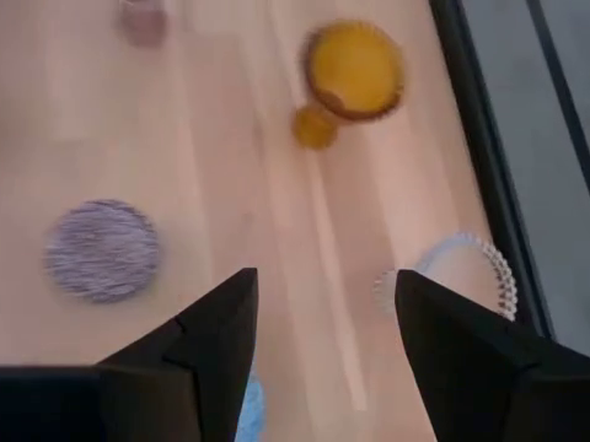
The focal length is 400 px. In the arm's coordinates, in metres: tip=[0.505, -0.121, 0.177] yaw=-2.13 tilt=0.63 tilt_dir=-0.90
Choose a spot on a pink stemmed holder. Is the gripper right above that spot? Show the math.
Pink stemmed holder: at (146, 37)
Going straight down, the gripper lands at: (246, 303)
Offset right in the image ≈ -0.084 m
Offset up in the image ≈ 0.200 m
Image right, in the arm's axes = (cos(yaw), sin(yaw)) = (cos(-2.13), sin(-2.13)) = (-0.531, -0.848)
Image up, in the arm's axes = (-sin(yaw), cos(yaw)) = (0.848, -0.531)
Move = offset right × image right + offset up × image up = -0.084 × (-0.531, -0.848) + 0.200 × (0.848, -0.531) = (0.214, -0.035) m
Target = tip + move = (0.505, -0.121) + (0.214, -0.035) = (0.719, -0.156) m
Distance to move = √(0.214² + (-0.035)²) = 0.217 m
Lined up (within 0.02 m)? 0.217 ≥ 0.02, so no
